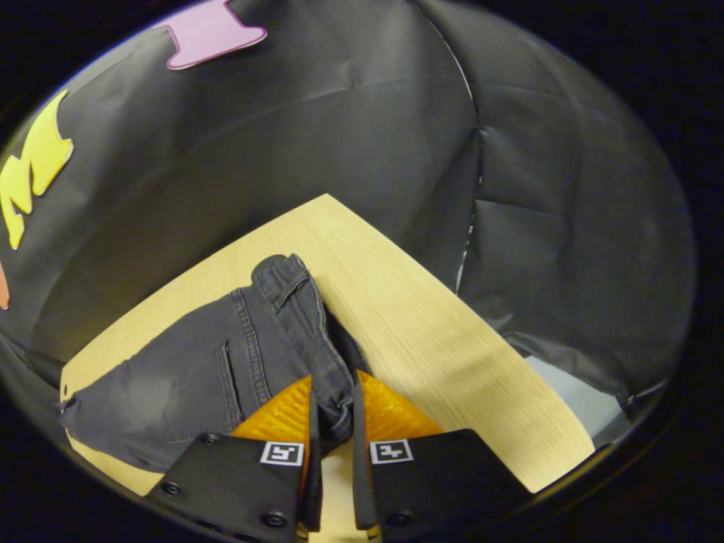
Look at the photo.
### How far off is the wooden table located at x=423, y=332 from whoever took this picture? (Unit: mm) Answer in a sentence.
In this image, the depth of the wooden table located at x=423, y=332 is roughly 173 millimeters.

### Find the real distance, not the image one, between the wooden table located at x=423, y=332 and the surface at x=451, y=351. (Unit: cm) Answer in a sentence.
Measured point to point, the wooden table located at x=423, y=332 and the surface at x=451, y=351 are 2.7 centimeters apart.

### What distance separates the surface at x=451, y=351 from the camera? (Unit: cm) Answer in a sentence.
The camera sees the surface at x=451, y=351 at a depth of 15.4 centimeters.

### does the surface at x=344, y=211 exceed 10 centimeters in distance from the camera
Yep.

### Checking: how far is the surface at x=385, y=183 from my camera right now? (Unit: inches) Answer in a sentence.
The depth of the surface at x=385, y=183 is 17.2 inches.

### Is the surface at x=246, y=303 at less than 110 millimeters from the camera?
Nope.

